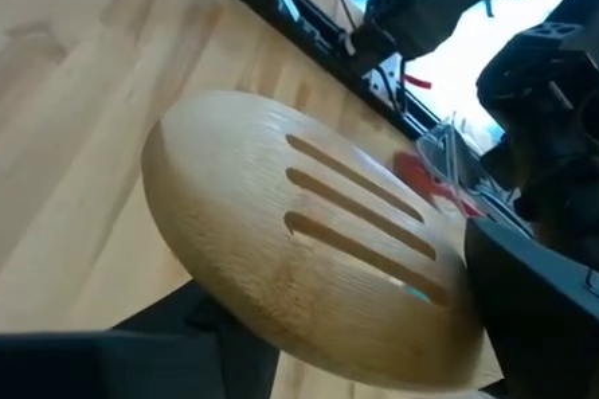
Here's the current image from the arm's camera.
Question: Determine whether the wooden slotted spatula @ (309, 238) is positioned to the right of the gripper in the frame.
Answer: nope

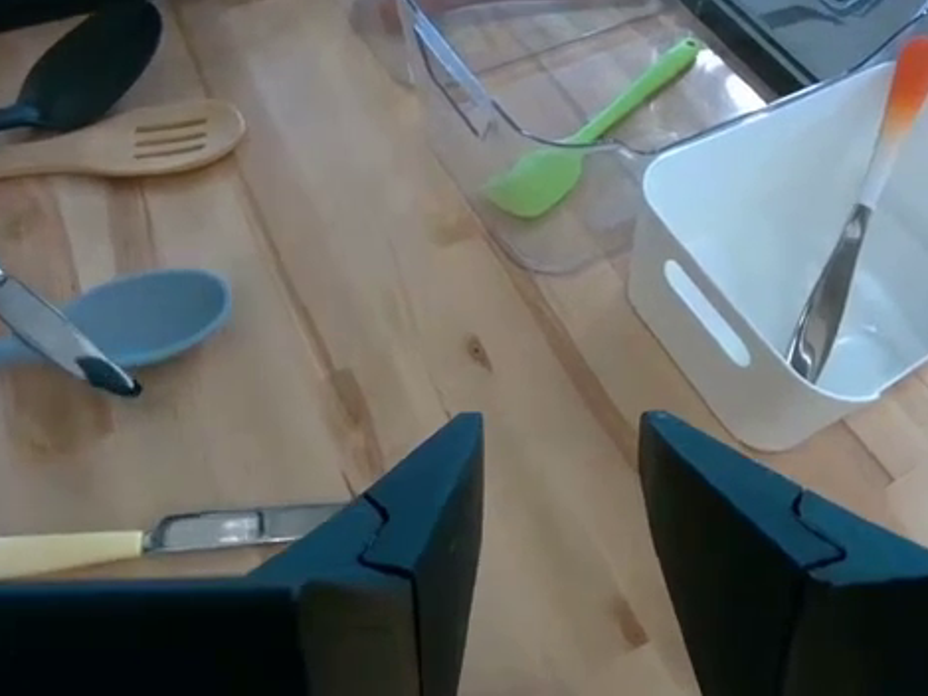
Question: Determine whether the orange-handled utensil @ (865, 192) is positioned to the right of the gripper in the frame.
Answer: yep

